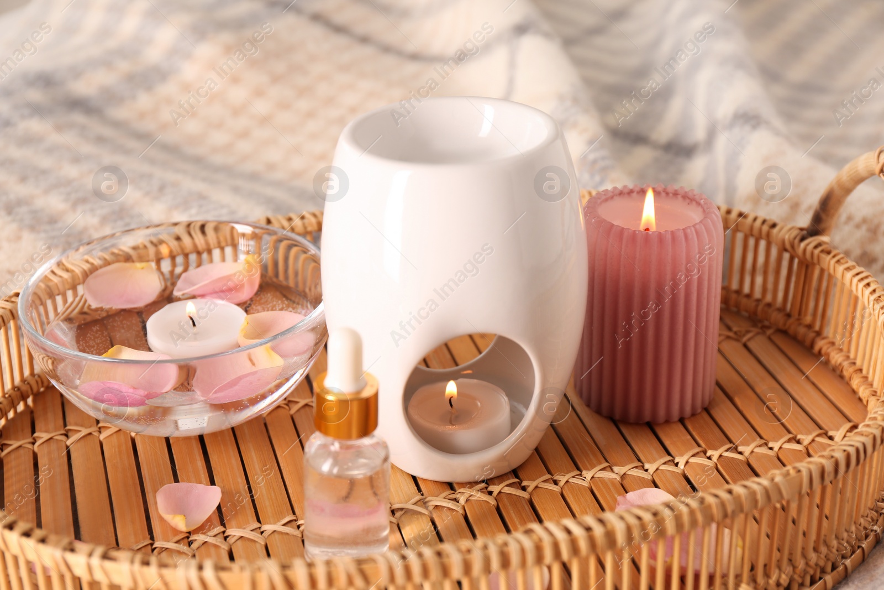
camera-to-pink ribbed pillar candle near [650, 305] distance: 559 millimeters
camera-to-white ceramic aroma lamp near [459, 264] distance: 492 millimeters
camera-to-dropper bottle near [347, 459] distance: 486 millimeters
